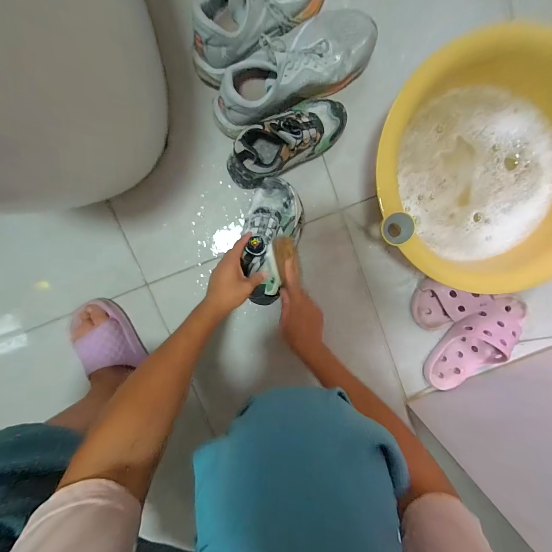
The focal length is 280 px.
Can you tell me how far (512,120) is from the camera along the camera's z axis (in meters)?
0.460

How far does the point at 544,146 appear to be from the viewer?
0.461 metres

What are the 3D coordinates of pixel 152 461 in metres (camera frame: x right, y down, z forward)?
(-0.117, 0.174, 0.265)

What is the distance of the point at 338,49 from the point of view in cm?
45.1

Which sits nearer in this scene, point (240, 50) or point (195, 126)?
point (240, 50)

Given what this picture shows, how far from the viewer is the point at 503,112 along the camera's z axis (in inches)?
18.04

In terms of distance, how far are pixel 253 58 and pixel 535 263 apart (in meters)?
0.552

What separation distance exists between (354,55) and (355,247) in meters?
0.310

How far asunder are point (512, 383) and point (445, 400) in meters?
0.120

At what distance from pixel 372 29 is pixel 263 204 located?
309 millimetres

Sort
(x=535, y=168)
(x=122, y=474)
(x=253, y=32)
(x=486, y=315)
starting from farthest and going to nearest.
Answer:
(x=486, y=315)
(x=535, y=168)
(x=253, y=32)
(x=122, y=474)

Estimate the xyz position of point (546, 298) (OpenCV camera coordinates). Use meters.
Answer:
(0.544, 0.044, 0.564)

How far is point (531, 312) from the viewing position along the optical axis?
582 mm

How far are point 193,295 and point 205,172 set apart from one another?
23.1cm

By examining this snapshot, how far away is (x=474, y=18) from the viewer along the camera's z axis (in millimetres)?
501

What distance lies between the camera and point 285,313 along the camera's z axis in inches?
18.79

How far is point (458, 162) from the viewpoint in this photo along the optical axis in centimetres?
47.7

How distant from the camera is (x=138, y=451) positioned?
0.253 metres

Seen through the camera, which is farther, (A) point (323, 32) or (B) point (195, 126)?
(B) point (195, 126)

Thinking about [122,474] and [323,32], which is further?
[323,32]

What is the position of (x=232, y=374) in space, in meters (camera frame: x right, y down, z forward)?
(-0.087, 0.197, 0.560)

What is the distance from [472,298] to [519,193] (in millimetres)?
193

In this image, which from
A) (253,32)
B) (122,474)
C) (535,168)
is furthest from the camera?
(535,168)
